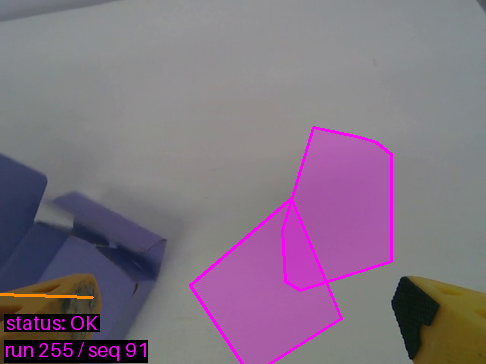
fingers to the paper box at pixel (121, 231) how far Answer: The gap from the gripper tips to the paper box at pixel (121, 231) is around 20.9 cm.
